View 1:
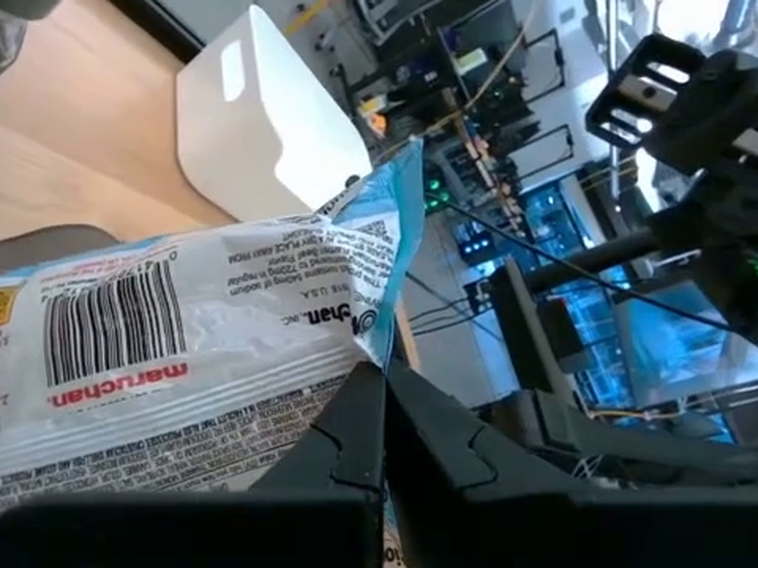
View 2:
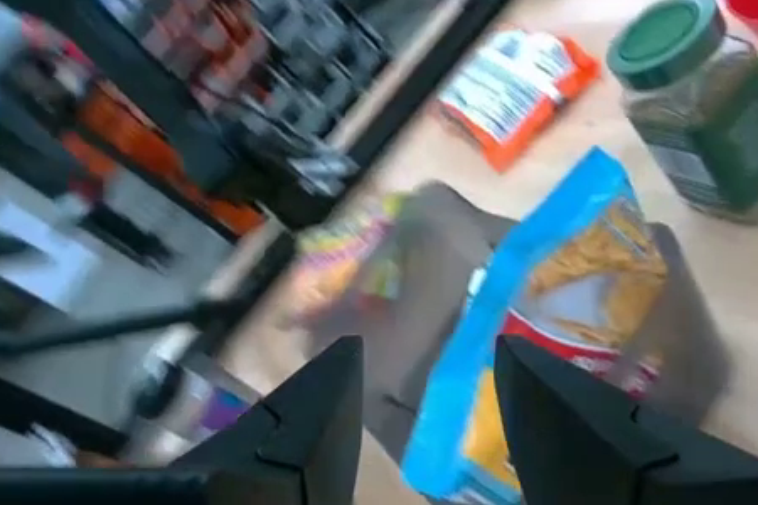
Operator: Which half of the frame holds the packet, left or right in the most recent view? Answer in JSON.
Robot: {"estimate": "right"}
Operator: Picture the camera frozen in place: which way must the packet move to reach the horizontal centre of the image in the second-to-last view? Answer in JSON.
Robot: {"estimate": "right"}
